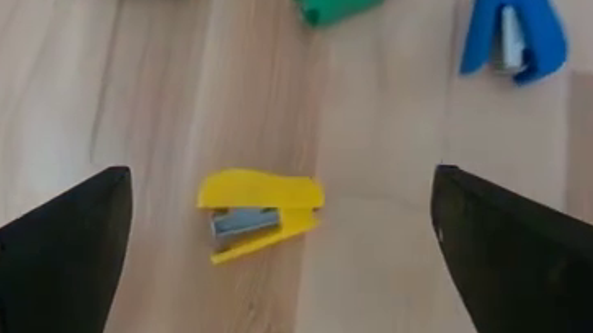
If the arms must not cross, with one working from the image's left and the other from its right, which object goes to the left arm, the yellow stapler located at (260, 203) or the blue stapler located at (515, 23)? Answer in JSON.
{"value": "the yellow stapler"}
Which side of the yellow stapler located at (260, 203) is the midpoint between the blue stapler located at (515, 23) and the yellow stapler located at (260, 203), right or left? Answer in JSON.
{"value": "right"}
